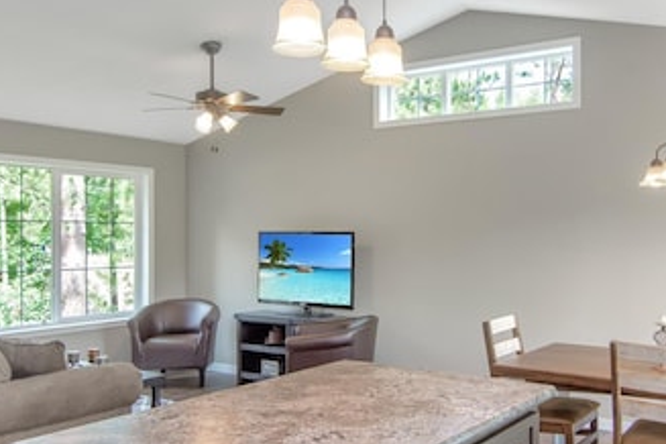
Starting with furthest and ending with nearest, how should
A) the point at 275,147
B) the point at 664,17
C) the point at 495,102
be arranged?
the point at 275,147, the point at 495,102, the point at 664,17

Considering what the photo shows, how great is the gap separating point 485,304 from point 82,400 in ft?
10.4

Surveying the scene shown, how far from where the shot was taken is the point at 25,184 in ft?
22.2

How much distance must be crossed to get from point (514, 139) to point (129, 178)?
411 centimetres

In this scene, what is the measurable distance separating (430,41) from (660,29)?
1.95m

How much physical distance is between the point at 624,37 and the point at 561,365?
2.71m

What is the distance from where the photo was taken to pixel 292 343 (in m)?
5.85

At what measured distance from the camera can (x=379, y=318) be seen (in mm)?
6265

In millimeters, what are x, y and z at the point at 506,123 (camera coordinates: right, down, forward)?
(1410, -793, 5579)

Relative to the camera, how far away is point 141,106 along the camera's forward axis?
22.1 ft

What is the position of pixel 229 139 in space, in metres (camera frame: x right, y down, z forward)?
(-1.07, -0.85, 7.61)

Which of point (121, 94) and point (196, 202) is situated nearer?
point (121, 94)

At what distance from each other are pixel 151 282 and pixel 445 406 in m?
5.99

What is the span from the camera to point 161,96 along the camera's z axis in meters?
6.29

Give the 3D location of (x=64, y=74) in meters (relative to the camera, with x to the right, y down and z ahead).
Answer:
(-2.07, -1.13, 5.84)

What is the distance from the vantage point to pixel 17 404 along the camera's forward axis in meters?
3.51

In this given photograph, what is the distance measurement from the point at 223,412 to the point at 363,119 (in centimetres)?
478

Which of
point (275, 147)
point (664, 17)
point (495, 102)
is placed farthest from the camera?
point (275, 147)

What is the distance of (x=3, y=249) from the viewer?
21.6 ft

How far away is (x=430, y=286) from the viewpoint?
235 inches

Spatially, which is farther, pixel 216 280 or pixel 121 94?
pixel 216 280

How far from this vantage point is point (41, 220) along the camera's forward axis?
6.88 m
